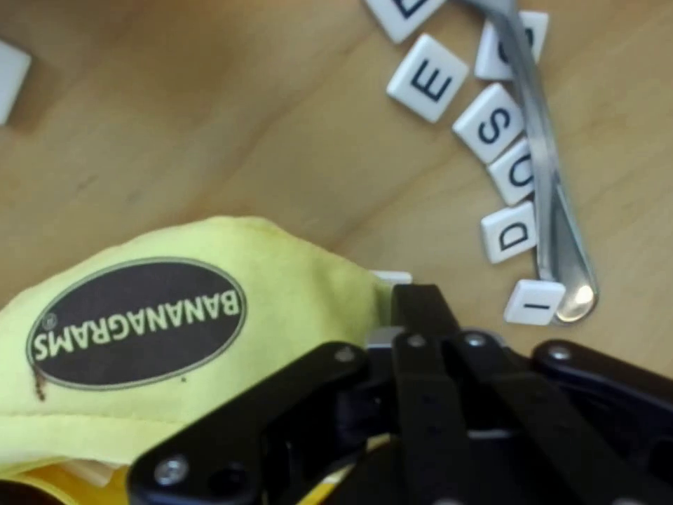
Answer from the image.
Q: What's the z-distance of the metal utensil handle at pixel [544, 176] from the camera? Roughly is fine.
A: 17 cm
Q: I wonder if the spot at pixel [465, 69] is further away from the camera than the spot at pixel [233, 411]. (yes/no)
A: yes
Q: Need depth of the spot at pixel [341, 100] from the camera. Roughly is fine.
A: 15 cm
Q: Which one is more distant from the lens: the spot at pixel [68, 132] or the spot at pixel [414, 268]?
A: the spot at pixel [414, 268]
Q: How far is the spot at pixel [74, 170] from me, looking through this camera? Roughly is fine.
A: 13 cm
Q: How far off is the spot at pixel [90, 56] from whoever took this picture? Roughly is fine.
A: 12 cm
